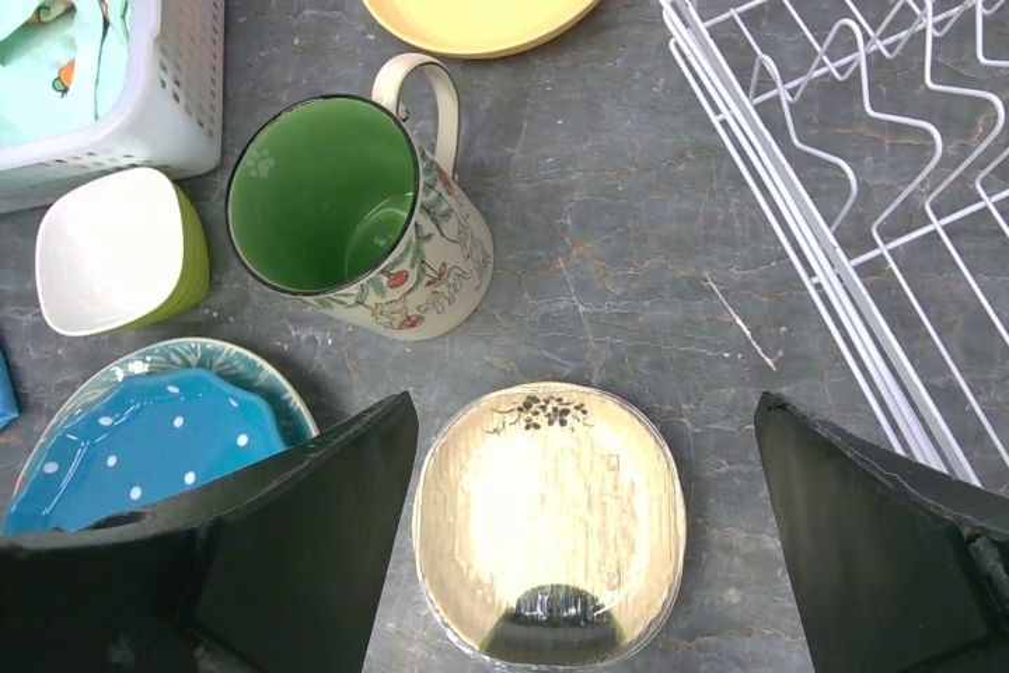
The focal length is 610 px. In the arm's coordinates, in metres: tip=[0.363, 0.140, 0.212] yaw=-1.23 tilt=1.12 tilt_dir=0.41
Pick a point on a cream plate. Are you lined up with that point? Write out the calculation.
Cream plate: pixel (550, 518)
Where the gripper would land if it went straight down: (641, 446)
Gap right in the image ≈ -0.054 m
Gap up in the image ≈ -0.038 m
Image right, in the arm's axes = (cos(yaw), sin(yaw)) = (cos(-1.23), sin(-1.23)) = (0.334, -0.942)
Image up, in the arm's axes = (-sin(yaw), cos(yaw)) = (0.942, 0.334)
Move = gap right × image right + gap up × image up = -0.054 × (0.334, -0.942) + (-0.038) × (0.942, 0.334) = (-0.054, 0.038) m
Goal = tip + move = (0.363, 0.140) + (-0.054, 0.038) = (0.309, 0.178) m
Length of the move = √((-0.054)² + 0.038²) = 0.066 m
Lined up (within 0.02 m)? 0.066 ≥ 0.02, so no
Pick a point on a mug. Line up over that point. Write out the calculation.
Mug: pixel (351, 209)
Where the gripper would land if it went straight down: (641, 446)
Gap right in the image ≈ -0.169 m
Gap up in the image ≈ 0.140 m
Image right, in the arm's axes = (cos(yaw), sin(yaw)) = (cos(-1.23), sin(-1.23)) = (0.334, -0.942)
Image up, in the arm's axes = (-sin(yaw), cos(yaw)) = (0.942, 0.334)
Move = gap right × image right + gap up × image up = -0.169 × (0.334, -0.942) + 0.140 × (0.942, 0.334) = (0.075, 0.206) m
Goal = tip + move = (0.363, 0.140) + (0.075, 0.206) = (0.438, 0.346) m
Length of the move = √(0.075² + 0.206²) = 0.219 m
Lined up already (within 0.02 m)? 0.219 ≥ 0.02, so no
